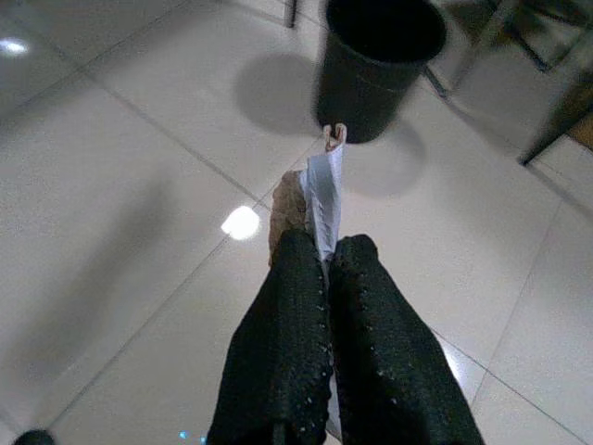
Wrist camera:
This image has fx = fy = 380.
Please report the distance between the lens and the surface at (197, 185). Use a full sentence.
Seen from the camera, the surface at (197, 185) lies at a depth of 30.5 in.

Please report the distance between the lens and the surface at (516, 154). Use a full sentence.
Seen from the camera, the surface at (516, 154) lies at a depth of 34.2 in.

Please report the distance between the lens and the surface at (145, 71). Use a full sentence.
Seen from the camera, the surface at (145, 71) lies at a depth of 34.5 in.

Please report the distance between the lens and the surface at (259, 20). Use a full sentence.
Seen from the camera, the surface at (259, 20) lies at a depth of 38.5 in.

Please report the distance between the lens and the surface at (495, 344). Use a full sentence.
Seen from the camera, the surface at (495, 344) lies at a depth of 27.8 in.

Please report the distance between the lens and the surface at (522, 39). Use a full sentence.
Seen from the camera, the surface at (522, 39) lies at a depth of 40.6 in.

